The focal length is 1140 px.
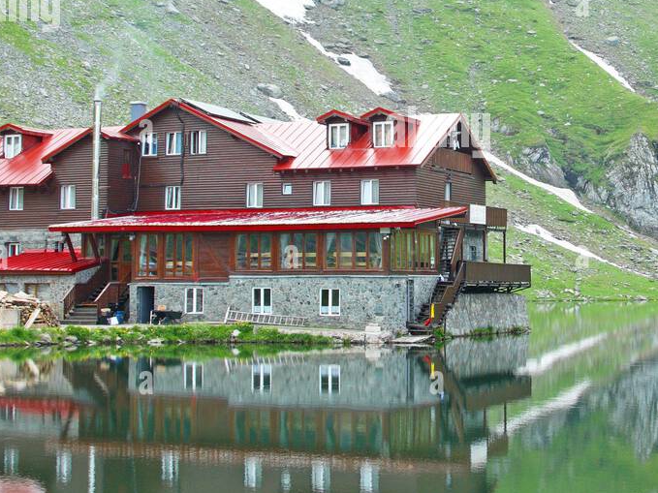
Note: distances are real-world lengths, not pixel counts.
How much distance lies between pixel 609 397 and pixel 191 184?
1550 inches

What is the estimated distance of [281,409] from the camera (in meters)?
33.3

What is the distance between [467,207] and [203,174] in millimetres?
16565

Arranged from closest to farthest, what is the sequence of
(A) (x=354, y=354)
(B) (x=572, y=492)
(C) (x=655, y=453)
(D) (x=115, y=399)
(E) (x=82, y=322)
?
(B) (x=572, y=492), (C) (x=655, y=453), (D) (x=115, y=399), (A) (x=354, y=354), (E) (x=82, y=322)

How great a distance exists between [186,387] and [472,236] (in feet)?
113

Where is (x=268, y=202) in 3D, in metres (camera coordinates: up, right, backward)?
(2.59, -3.53, -67.80)

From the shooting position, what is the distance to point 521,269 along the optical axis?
67171mm

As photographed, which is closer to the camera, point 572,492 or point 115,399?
point 572,492

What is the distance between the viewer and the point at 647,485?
2261cm

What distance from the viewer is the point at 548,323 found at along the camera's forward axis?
76520mm

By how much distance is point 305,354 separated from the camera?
52546 mm

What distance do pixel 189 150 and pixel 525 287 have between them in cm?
2227

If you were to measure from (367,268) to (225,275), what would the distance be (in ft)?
27.2

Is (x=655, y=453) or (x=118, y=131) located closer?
(x=655, y=453)

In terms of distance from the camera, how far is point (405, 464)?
989 inches

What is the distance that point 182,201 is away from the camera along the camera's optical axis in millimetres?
70829

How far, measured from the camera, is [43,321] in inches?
2344

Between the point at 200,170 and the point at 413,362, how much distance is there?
26721 mm

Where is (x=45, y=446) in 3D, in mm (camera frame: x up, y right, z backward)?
(-4567, -6490, -27245)

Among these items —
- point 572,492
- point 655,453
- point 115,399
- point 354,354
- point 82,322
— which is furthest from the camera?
point 82,322

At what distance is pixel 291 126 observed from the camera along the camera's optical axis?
2863 inches

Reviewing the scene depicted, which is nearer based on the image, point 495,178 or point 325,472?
point 325,472

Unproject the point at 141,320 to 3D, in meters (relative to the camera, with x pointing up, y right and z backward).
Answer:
(-4.02, -10.30, -64.33)
